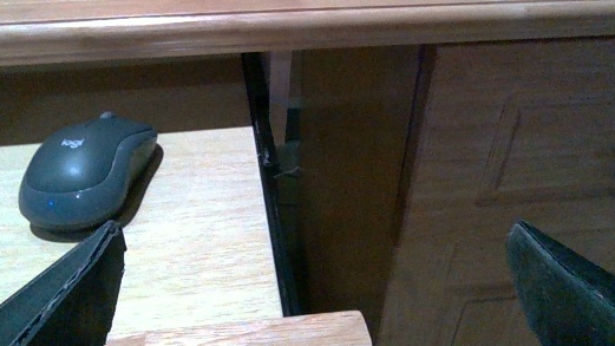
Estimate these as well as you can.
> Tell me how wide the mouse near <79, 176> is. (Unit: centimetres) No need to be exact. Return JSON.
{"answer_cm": 5}
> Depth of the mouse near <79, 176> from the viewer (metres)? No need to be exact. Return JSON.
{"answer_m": 0.22}
